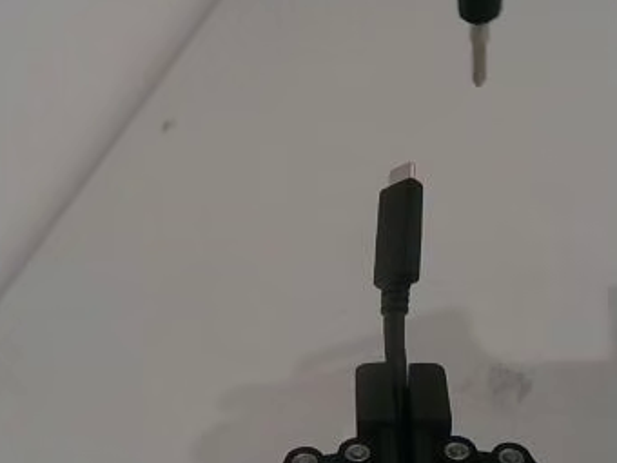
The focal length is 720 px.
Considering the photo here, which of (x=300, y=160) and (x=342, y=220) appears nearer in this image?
(x=342, y=220)

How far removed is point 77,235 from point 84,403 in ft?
0.39

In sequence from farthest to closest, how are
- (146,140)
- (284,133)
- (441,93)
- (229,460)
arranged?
1. (146,140)
2. (284,133)
3. (441,93)
4. (229,460)

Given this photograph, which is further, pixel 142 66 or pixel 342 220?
pixel 142 66

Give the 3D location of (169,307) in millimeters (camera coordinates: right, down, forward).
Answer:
(-68, 38, 361)

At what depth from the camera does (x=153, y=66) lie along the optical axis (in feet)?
1.65

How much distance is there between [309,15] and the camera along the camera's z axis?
467 mm

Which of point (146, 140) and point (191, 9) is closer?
point (146, 140)

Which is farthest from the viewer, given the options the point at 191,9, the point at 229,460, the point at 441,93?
the point at 191,9

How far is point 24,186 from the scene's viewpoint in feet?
1.45

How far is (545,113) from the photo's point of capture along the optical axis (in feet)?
1.09

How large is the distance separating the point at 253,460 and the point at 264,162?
171 millimetres

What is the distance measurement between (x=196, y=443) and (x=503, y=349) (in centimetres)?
13.6

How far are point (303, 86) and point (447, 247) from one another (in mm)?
159

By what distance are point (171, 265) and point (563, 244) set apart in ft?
0.65

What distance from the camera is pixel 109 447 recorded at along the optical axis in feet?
1.06

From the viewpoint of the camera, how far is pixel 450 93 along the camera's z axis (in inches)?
14.49

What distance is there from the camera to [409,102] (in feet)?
1.24

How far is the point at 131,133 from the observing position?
47.2 cm

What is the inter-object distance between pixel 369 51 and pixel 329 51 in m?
0.03

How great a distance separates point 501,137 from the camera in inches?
13.22

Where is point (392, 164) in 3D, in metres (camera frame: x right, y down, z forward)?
(0.042, -0.033, 0.356)

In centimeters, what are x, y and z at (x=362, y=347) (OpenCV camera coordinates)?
(2.3, 4.9, 29.7)
